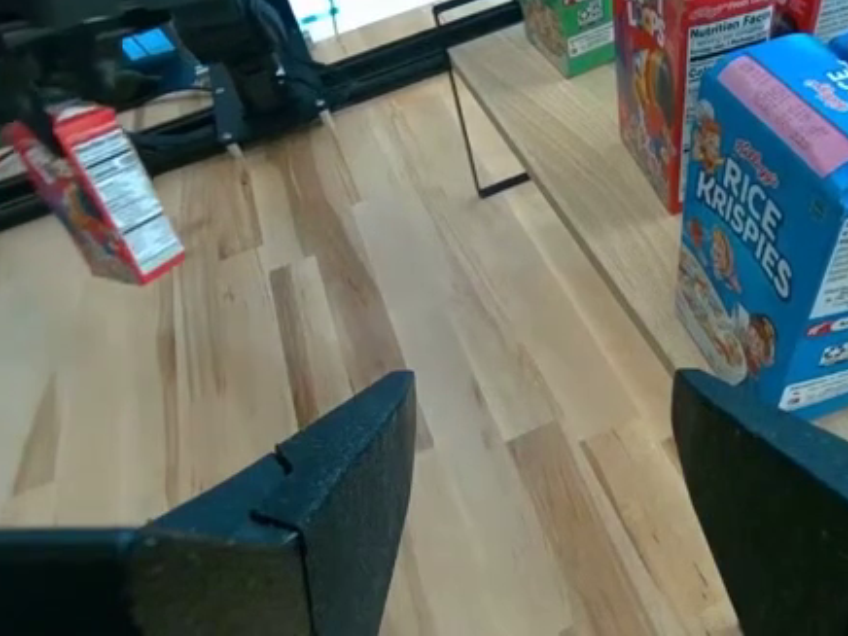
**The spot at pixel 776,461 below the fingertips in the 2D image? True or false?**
True

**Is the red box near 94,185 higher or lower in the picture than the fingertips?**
Higher

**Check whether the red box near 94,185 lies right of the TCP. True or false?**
False

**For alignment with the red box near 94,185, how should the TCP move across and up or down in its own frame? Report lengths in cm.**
27.6 to the left, 2.8 down

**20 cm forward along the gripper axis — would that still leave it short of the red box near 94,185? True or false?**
True

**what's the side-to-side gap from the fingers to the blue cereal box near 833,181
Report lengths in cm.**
7.3 to the right

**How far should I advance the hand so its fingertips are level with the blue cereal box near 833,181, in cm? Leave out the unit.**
5.8

